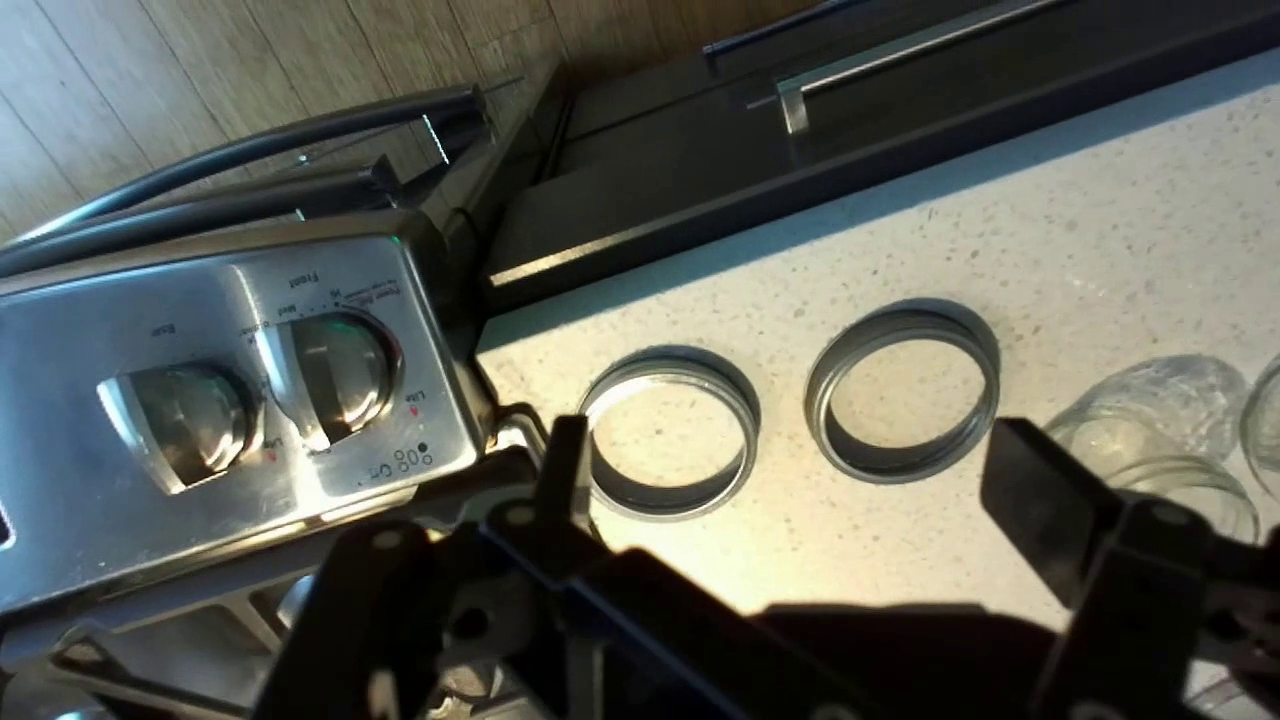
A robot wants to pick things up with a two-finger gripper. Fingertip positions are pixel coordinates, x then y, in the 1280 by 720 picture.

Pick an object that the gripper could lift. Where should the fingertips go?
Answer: [[798, 451], [855, 418]]

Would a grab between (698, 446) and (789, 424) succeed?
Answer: Yes

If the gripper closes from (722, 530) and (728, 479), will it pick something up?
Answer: No

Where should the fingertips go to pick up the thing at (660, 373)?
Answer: [[716, 431], [775, 423]]

